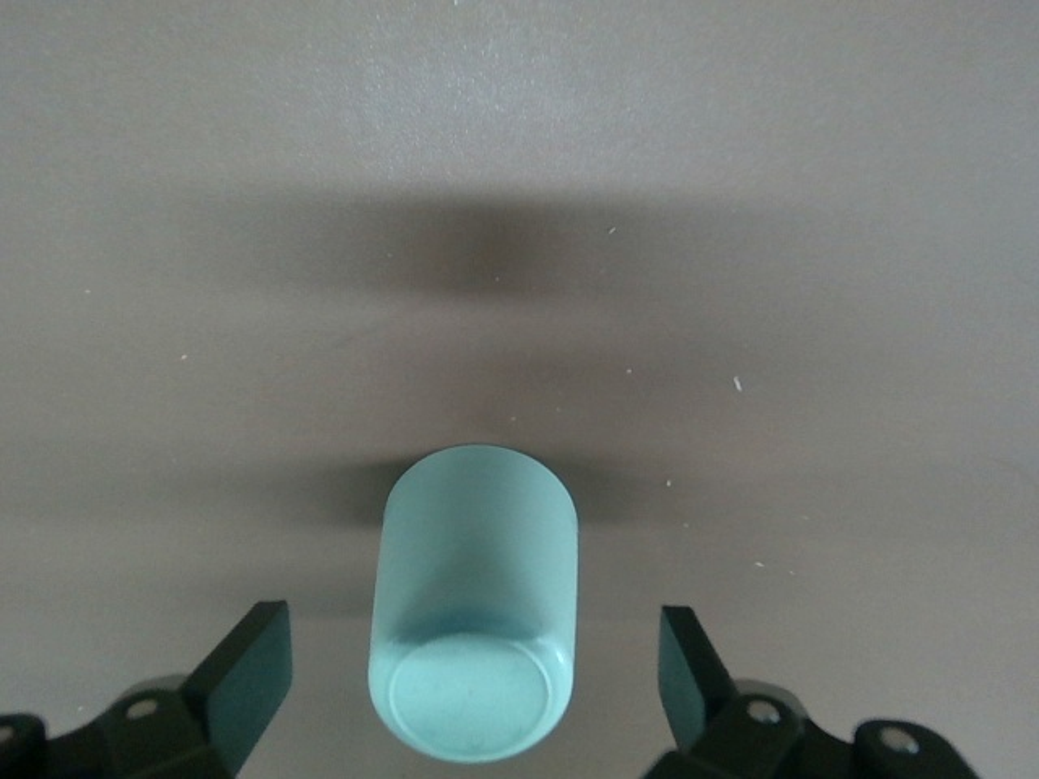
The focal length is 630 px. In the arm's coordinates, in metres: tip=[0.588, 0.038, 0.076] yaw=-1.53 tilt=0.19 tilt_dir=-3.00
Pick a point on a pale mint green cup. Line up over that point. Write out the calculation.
Pale mint green cup: at (474, 602)
Going straight down, the gripper lands at: (482, 620)
Gap right in the image: about -0.002 m
Gap up in the image: about 0.005 m
Image right, in the arm's axes = (cos(yaw), sin(yaw)) = (cos(-1.53), sin(-1.53)) = (0.041, -0.999)
Image up, in the arm's axes = (-sin(yaw), cos(yaw)) = (0.999, 0.041)
Move = gap right * image right + gap up * image up = -0.002 * (0.041, -0.999) + 0.005 * (0.999, 0.041) = (0.005, 0.002) m
New position = tip + move = (0.588, 0.038) + (0.005, 0.002) = (0.593, 0.040) m
Length of the move = sqrt(0.005^2 + 0.002^2) = 0.005 m
Lined up before the move (within 0.02 m)? 0.005 < 0.02, so yes
